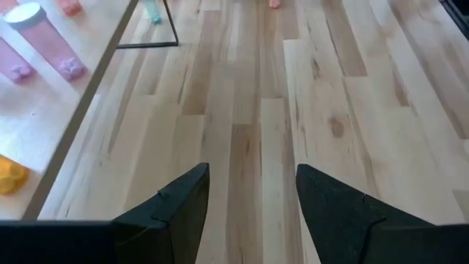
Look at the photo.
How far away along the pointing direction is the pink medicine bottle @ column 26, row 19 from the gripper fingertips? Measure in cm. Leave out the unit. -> 10
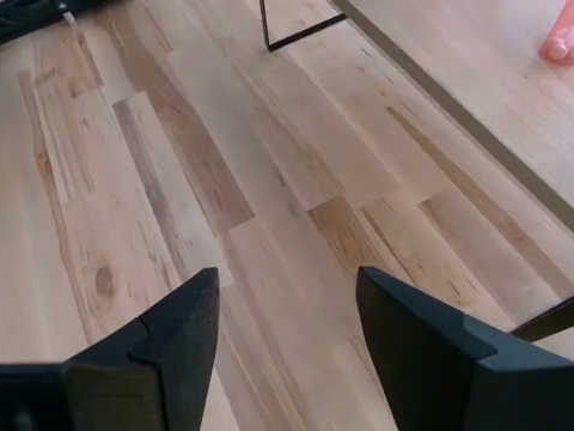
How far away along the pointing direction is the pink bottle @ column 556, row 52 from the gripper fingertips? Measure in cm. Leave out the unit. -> 15
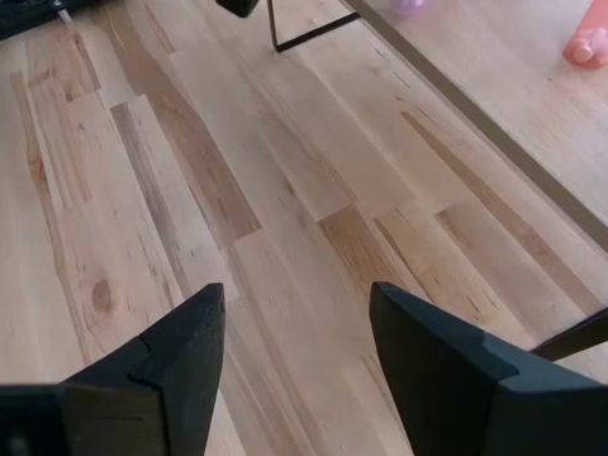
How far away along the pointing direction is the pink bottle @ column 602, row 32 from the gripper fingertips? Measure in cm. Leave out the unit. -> 14
